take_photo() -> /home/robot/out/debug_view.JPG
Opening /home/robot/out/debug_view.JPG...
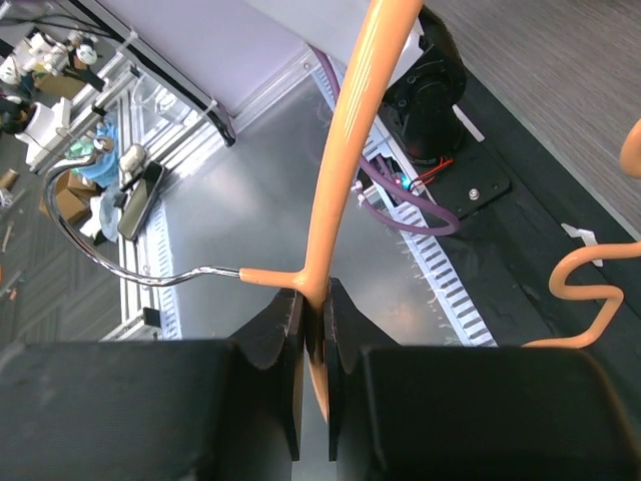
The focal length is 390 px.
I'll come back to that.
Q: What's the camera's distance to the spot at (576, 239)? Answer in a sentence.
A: The camera is separated from the spot at (576, 239) by 342 millimeters.
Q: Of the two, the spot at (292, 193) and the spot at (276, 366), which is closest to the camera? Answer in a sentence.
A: Weighing the spot at (292, 193) against the spot at (276, 366) for camera distance, the nearer is the spot at (276, 366).
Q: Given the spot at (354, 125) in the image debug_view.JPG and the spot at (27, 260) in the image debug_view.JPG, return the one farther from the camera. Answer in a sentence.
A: From the camera's viewpoint, the farther of the spot at (354, 125) in the image debug_view.JPG and the spot at (27, 260) in the image debug_view.JPG is the spot at (27, 260) in the image debug_view.JPG.
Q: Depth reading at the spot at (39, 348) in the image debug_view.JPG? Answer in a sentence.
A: The camera sees the spot at (39, 348) in the image debug_view.JPG at a depth of 34 millimeters.
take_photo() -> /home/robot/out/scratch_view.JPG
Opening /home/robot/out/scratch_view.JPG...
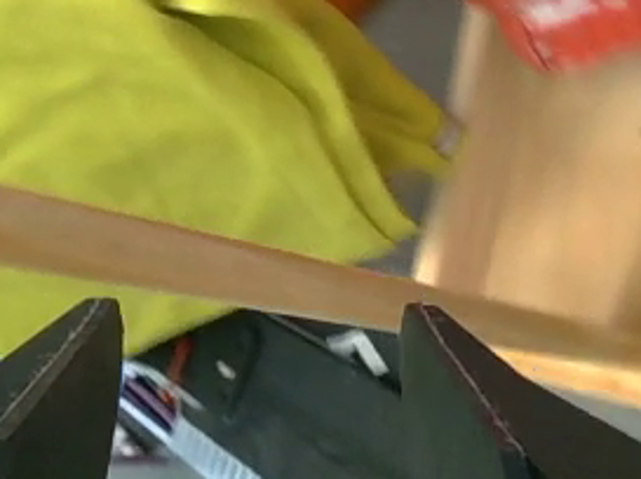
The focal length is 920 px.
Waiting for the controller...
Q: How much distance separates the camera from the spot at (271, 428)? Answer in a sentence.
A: The spot at (271, 428) has a depth from the camera of 650 millimeters.
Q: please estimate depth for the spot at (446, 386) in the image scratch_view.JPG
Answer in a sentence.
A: Measured from the camera, the spot at (446, 386) in the image scratch_view.JPG is 109 millimeters away.
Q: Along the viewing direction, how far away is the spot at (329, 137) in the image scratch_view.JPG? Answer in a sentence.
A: From the lens, the spot at (329, 137) in the image scratch_view.JPG is about 367 millimeters away.
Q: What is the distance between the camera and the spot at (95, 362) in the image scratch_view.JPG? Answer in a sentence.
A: The spot at (95, 362) in the image scratch_view.JPG appears at a camera distance of 127 millimeters.
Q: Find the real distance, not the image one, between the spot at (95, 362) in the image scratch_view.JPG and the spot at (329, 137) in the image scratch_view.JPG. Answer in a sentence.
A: Taking depth into account, the spot at (95, 362) in the image scratch_view.JPG and the spot at (329, 137) in the image scratch_view.JPG are 249 millimeters apart.
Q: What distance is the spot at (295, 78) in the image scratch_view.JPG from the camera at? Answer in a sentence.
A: The distance from the camera to the spot at (295, 78) in the image scratch_view.JPG is 346 millimeters.
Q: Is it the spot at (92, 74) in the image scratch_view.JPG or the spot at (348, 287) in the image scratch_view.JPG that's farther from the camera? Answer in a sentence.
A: Of the spot at (92, 74) in the image scratch_view.JPG and the spot at (348, 287) in the image scratch_view.JPG, the camera is farther from the spot at (92, 74) in the image scratch_view.JPG.
